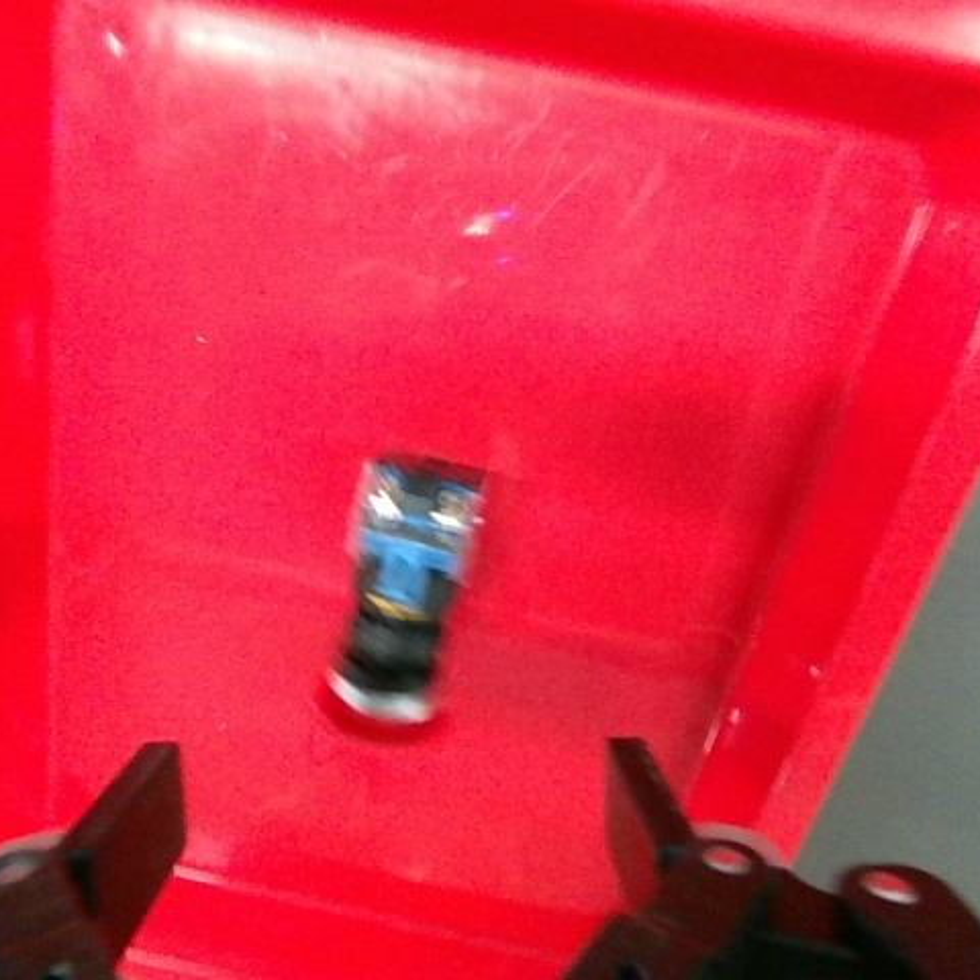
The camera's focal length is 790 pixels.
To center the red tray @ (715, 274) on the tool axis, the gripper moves 0.078m to the right and 0.116m up.
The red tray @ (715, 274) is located 0.147m from the end effector's fingertips.
